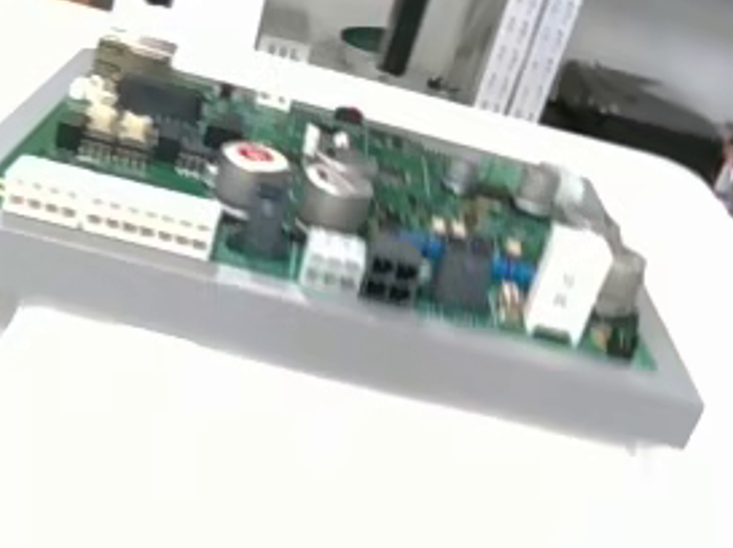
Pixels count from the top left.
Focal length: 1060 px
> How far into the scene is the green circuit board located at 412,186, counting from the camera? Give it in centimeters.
34.8
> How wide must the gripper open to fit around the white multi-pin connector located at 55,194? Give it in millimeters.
15
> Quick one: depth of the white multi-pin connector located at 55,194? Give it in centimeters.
26.0
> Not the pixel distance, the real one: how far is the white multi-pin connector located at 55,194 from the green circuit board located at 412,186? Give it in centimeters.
13.1
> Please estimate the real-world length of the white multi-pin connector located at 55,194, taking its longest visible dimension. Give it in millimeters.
53
